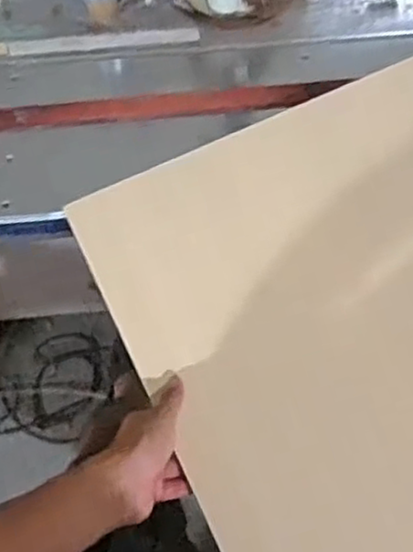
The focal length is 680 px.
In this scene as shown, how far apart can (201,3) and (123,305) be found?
0.430 metres

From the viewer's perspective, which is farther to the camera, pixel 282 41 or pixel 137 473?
pixel 282 41

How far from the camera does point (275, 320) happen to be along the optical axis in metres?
0.657

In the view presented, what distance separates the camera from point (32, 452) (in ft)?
4.587

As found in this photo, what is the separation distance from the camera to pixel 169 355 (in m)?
0.642

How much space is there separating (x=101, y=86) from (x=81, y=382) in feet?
2.589

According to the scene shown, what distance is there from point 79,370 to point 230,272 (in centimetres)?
93.4

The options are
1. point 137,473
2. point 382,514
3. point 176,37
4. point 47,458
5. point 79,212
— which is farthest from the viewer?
point 47,458

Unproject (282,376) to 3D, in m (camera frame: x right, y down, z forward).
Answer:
(0.072, 0.094, 0.648)

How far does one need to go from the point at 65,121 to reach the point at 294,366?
1.253ft

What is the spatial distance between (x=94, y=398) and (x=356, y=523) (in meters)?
0.904

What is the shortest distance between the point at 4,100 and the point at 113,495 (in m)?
0.573

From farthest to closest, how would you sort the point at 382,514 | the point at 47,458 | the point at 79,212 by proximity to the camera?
1. the point at 47,458
2. the point at 79,212
3. the point at 382,514

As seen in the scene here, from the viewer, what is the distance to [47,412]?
1463mm

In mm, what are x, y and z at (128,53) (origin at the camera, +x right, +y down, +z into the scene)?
(-97, -277, 833)

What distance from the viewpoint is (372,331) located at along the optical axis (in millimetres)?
652

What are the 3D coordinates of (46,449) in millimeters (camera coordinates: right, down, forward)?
(-324, 348, 1398)

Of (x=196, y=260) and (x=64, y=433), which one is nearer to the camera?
(x=196, y=260)

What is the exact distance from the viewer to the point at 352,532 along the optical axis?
2.020 ft

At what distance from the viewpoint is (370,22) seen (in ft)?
2.755

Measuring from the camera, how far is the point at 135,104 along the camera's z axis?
0.771 meters

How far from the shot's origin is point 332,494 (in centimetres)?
62.5

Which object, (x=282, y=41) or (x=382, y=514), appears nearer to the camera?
(x=382, y=514)
